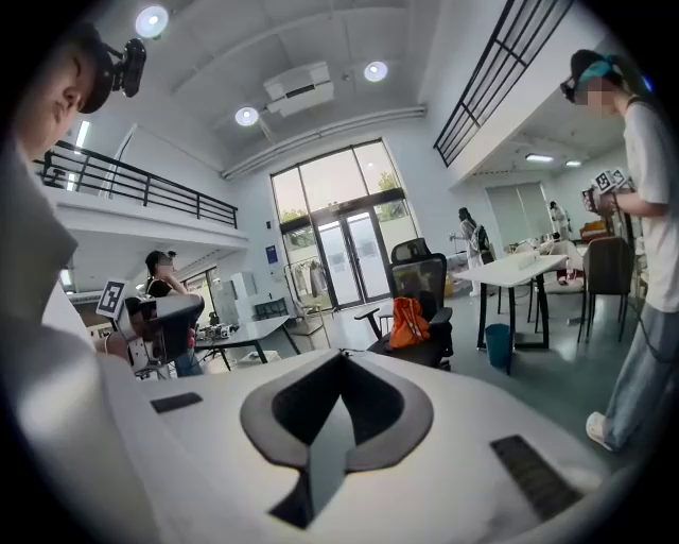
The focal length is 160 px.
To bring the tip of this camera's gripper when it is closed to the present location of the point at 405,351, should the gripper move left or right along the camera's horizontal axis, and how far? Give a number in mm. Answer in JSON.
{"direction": "right", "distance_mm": 431}

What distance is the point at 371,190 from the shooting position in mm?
4103

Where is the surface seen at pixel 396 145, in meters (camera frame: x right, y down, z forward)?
(1.515, -3.387, 3.663)

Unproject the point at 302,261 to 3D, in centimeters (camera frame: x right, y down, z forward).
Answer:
(-97.9, -16.1, 404.1)

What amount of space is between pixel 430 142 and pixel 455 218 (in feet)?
7.478

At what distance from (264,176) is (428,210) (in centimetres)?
472.8

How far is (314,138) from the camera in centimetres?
370.1

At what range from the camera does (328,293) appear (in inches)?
168.40

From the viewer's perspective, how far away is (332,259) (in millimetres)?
4279

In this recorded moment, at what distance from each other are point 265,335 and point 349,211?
12.094ft

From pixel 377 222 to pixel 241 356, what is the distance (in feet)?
14.496

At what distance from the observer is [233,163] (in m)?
4.120

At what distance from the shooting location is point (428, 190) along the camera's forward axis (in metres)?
3.575

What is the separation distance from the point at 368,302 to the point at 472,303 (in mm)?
2450

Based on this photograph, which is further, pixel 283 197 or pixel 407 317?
pixel 283 197

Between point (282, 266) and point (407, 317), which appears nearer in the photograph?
point (407, 317)

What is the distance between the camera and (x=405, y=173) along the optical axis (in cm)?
366.6

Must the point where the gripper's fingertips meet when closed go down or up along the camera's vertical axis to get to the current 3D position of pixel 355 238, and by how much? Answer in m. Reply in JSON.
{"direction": "up", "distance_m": 0.836}

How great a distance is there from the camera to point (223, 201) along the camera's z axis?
12.622 feet

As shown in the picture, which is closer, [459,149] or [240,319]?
[459,149]

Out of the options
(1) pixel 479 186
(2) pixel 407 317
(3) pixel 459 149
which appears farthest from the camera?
(1) pixel 479 186

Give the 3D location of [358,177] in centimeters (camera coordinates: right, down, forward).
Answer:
(47.3, -252.4, 414.5)

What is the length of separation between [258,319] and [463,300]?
4.772m

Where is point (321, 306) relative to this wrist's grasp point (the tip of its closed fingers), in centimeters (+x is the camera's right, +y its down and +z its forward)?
(-51.8, 99.6, 420.2)

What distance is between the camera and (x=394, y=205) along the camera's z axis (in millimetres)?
4045

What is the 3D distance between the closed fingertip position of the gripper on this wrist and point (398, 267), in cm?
136.0

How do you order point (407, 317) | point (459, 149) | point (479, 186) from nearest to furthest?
1. point (407, 317)
2. point (459, 149)
3. point (479, 186)
